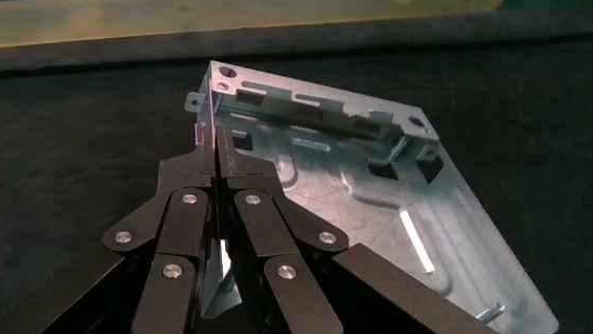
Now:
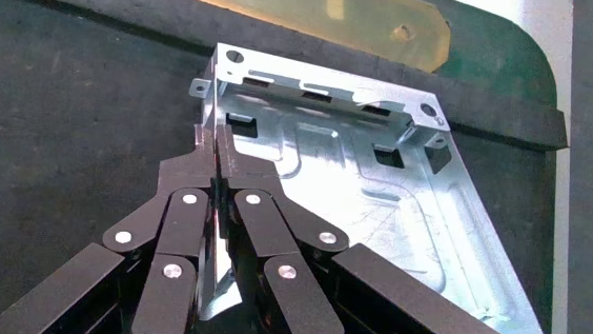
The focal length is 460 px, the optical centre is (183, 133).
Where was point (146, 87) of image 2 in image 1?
hidden
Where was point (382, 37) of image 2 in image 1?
[445, 1]
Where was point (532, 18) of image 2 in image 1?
out of view
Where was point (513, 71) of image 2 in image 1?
out of view
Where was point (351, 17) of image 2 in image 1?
out of view
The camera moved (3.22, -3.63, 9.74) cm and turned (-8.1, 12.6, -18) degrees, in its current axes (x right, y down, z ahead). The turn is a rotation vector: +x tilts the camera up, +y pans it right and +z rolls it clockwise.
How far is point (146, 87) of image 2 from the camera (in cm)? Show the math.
In image 1: hidden, so can't triangulate
Depth ≈ 19.9 cm
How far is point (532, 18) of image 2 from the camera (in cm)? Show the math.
In image 1: out of view, so can't triangulate
Depth ≈ 29.2 cm
